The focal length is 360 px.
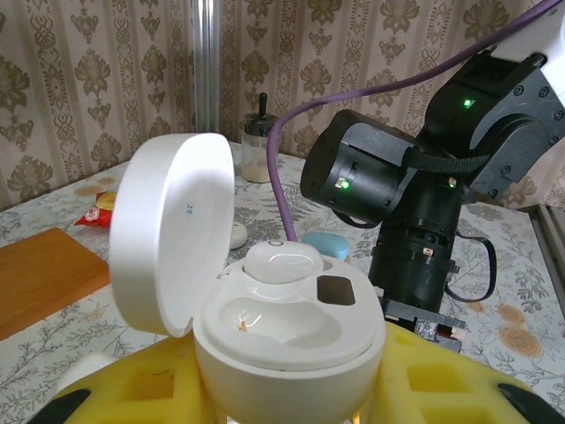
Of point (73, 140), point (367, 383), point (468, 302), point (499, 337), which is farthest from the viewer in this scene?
point (73, 140)

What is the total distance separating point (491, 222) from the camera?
587 millimetres

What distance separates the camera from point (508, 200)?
68.5 cm

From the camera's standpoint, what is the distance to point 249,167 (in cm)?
63.8

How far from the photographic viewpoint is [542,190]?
0.654 metres

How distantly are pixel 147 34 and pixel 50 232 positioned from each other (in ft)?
1.403

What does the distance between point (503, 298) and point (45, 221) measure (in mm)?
589

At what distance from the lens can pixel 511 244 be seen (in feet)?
1.747

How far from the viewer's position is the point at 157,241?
56 millimetres

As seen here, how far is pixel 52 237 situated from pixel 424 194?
41.0 cm

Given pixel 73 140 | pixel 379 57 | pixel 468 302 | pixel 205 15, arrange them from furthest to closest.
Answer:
pixel 205 15
pixel 379 57
pixel 73 140
pixel 468 302

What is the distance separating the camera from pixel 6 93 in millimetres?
482

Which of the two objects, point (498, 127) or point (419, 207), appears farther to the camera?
point (419, 207)

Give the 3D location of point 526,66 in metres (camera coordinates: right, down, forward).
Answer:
(0.153, -0.091, 0.223)

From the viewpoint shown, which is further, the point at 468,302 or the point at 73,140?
the point at 73,140

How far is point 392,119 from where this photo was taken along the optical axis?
71.4 cm

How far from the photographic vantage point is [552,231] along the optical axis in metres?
0.567

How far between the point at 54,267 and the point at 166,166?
0.394 metres

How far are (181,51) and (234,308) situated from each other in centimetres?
80.4

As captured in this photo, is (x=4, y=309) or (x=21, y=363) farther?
(x=4, y=309)

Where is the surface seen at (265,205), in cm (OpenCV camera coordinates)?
(-2.7, -1.1, 57.7)

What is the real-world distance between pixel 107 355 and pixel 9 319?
0.346 feet

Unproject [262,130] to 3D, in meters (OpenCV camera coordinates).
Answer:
(-0.034, -0.134, 0.600)
